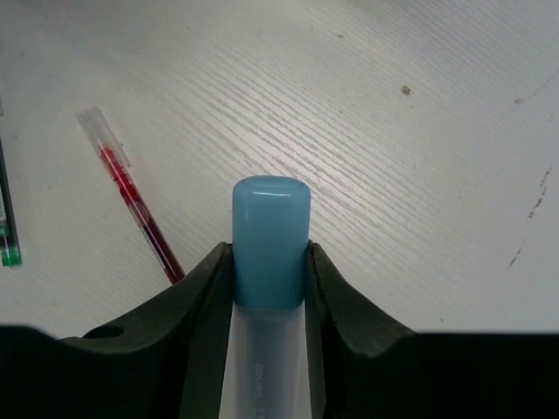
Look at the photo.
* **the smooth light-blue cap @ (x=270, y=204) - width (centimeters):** 2.3
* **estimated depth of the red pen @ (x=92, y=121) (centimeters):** 28.0
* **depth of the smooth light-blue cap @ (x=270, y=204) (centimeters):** 12.9
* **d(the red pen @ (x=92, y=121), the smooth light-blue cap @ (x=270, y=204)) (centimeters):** 20.1
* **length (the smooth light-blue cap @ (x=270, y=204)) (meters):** 0.042
